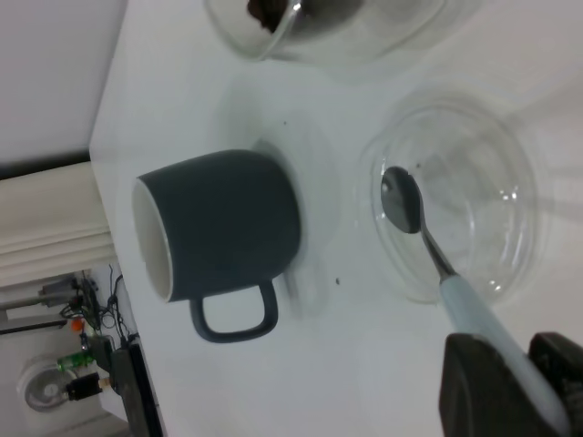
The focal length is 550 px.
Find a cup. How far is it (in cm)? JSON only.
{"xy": [217, 214], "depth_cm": 31.8}
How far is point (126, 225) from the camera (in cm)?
79.8
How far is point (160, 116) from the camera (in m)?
0.549
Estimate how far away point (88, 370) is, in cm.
235.5
